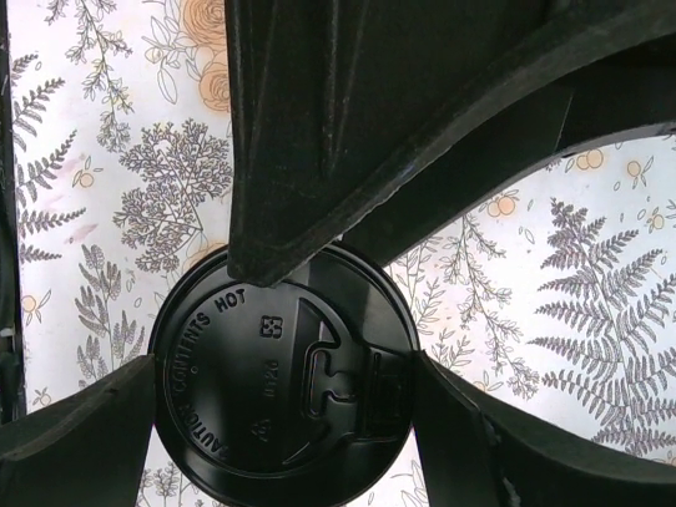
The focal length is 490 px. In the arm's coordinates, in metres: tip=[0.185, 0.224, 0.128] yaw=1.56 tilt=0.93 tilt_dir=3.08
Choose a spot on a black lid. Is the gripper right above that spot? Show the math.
Black lid: pixel (283, 410)
Where the gripper would land: (284, 367)
Gap right in the image ~ 0.000 m
Gap up in the image ~ -0.012 m
Image right, in the arm's axes = (cos(yaw), sin(yaw)) = (cos(1.56), sin(1.56)) = (0.011, 1.000)
Image up, in the arm's axes = (-sin(yaw), cos(yaw)) = (-1.000, 0.011)
Move = gap right * image right + gap up * image up = 0.000 * (0.011, 1.000) + (-0.012) * (-1.000, 0.011) = (0.012, 0.000) m
New position = tip + move = (0.185, 0.224) + (0.012, 0.000) = (0.197, 0.224) m
Distance to move = sqrt(0.012**2 + 0.000**2) = 0.012 m
Lined up (within 0.02 m)? 0.012 < 0.02, so yes
